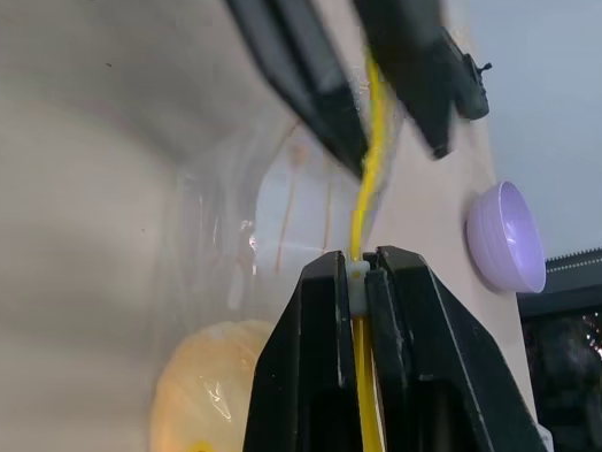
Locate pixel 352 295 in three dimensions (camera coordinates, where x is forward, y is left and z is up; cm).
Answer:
(8.2, -0.9, -1.3)

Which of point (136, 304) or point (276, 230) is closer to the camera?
point (136, 304)

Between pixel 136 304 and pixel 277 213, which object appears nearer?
pixel 136 304

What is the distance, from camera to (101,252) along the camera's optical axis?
0.620ft

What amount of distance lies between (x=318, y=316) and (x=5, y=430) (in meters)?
0.136

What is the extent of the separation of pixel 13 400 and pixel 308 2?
15.8 centimetres

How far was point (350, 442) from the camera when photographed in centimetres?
6.3

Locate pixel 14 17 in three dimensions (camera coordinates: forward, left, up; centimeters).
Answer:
(18.4, 11.5, 8.4)

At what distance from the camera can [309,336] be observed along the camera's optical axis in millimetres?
68

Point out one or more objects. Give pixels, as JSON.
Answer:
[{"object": "clear plastic bag", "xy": [265, 230]}, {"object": "orange snack", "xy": [202, 412]}]

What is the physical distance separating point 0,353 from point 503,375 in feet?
0.524

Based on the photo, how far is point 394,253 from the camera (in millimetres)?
87

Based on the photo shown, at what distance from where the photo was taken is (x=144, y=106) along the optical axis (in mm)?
223

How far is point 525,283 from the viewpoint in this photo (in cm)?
45.2

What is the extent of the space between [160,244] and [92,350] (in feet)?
0.181

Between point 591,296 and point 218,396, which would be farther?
point 591,296

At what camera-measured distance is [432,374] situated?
6.1 cm

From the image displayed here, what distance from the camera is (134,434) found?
7.03 inches
